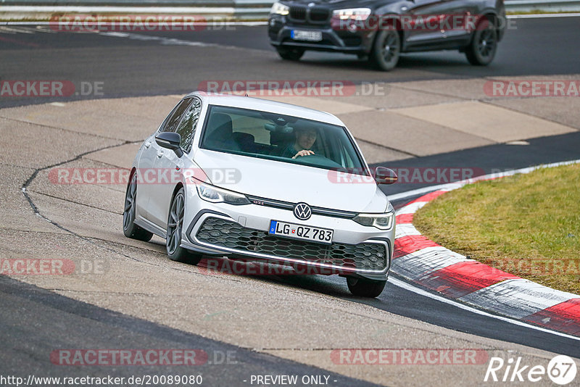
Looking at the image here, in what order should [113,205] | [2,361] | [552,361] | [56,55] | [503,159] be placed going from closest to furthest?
[2,361] → [552,361] → [113,205] → [503,159] → [56,55]

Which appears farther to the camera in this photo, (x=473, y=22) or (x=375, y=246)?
(x=473, y=22)

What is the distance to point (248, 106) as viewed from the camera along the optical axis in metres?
18.2

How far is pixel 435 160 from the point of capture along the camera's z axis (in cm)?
3161

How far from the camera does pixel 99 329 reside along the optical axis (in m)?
11.2

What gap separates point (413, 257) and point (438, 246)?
51 centimetres

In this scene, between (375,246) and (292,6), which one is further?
(292,6)

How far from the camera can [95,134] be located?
30.4 metres

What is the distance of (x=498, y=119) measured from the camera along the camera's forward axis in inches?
1506

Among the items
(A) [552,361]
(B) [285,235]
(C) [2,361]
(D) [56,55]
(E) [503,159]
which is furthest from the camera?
(D) [56,55]

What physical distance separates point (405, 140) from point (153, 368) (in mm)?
23594

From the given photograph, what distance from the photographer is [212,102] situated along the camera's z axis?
59.8 feet

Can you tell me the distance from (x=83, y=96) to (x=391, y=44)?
11.5 metres

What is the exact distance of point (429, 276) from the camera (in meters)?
18.9

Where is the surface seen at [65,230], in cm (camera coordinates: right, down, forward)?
(-200, 33, 1753)

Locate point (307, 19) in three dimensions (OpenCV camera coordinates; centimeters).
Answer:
(37, -375, 4247)

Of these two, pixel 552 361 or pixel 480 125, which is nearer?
pixel 552 361

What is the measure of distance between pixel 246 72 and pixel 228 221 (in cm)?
2636

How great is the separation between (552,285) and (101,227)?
16.0 ft

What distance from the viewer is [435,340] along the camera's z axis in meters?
12.6

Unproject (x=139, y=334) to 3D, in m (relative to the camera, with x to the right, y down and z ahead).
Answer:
(-0.85, 0.80, 11.18)

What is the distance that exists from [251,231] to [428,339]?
3203 mm

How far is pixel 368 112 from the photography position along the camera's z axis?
36625 millimetres
